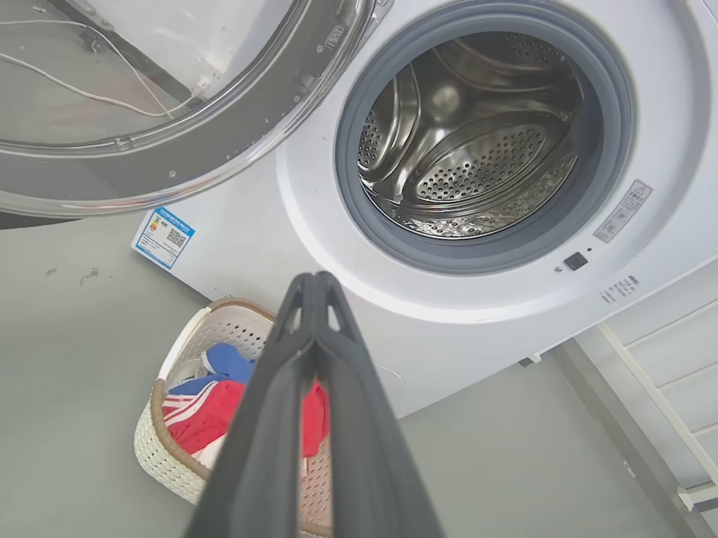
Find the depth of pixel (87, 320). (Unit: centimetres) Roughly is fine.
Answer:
51 cm
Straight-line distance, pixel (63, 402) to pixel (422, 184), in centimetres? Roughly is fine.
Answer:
79 cm
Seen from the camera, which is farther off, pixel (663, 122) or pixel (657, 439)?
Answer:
Pixel (657, 439)
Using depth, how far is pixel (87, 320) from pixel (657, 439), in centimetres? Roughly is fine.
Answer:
222 cm
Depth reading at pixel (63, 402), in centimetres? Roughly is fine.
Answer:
43 cm
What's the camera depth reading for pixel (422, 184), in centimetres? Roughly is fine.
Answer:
88 cm
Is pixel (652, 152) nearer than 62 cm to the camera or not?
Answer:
Yes
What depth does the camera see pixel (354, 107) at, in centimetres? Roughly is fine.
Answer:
44 cm
